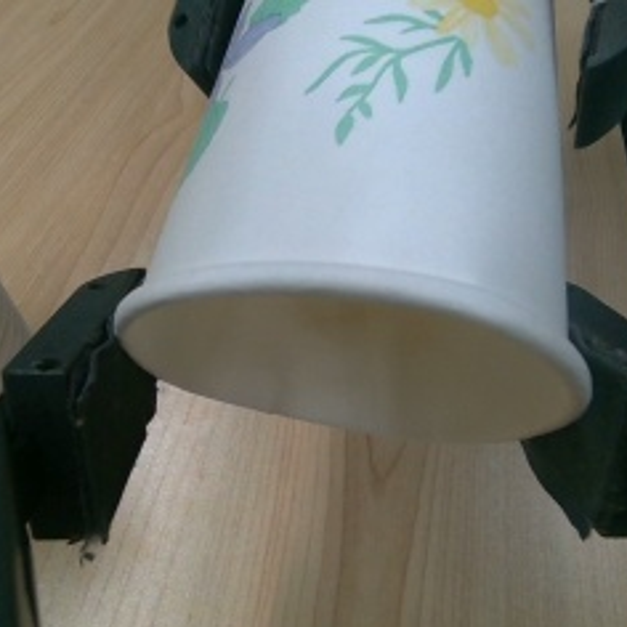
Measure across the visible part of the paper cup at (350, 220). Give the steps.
True size ≈ 5.1 cm
Edges: (168, 220), (561, 220)
Size in the image = 561 - 168 = 393 px
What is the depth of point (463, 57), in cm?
7.1
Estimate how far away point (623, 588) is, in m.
0.166
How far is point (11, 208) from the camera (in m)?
0.257
